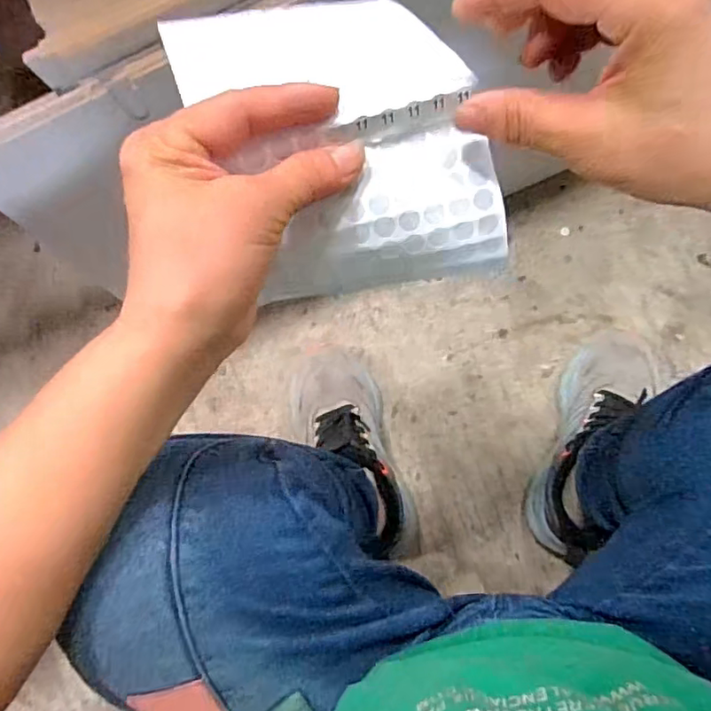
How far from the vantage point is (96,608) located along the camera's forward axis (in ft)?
0.81

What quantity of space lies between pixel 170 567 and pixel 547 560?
0.53m

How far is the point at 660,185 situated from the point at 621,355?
45.8 centimetres

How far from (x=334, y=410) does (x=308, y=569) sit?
12.85 inches

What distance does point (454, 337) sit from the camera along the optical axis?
67.7 centimetres

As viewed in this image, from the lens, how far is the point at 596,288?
0.68 m

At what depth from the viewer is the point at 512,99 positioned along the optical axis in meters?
0.21

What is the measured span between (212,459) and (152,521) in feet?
0.15

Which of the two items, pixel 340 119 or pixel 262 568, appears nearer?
pixel 340 119

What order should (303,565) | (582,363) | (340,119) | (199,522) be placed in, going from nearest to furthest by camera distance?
(340,119)
(199,522)
(303,565)
(582,363)

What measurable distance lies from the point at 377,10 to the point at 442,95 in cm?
9.6

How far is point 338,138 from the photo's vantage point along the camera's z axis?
0.24 metres

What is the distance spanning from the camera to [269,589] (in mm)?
283

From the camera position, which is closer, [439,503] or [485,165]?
[485,165]

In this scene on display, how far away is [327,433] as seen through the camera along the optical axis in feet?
1.99

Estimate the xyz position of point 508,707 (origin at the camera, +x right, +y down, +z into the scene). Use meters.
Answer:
(0.062, 0.142, 0.224)

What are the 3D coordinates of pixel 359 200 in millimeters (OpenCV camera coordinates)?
(2, -69, 249)

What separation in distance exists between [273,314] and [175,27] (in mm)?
451

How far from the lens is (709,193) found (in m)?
0.20

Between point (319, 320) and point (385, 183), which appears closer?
point (385, 183)

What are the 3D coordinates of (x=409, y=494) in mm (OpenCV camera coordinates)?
(66, 169, 678)

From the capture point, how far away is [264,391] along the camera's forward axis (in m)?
0.70

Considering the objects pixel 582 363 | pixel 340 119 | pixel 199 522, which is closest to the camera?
pixel 340 119
